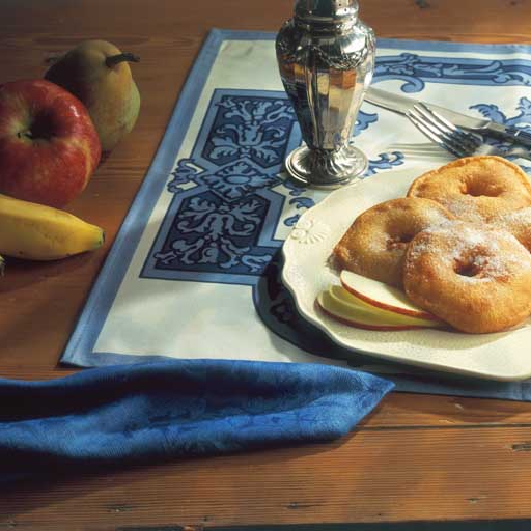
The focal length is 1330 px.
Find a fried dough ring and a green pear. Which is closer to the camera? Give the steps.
Fried dough ring: pixel (472, 277), depth ≈ 86.7 cm
Green pear: pixel (101, 87), depth ≈ 106.0 cm
Compare the depths: 86.7 < 106.0
Answer: fried dough ring
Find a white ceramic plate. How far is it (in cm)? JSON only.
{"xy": [479, 350], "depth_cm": 84.7}
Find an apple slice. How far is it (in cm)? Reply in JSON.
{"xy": [365, 312], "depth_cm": 86.3}
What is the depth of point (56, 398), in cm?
84.5
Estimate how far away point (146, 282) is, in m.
0.946
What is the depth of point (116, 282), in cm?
94.7
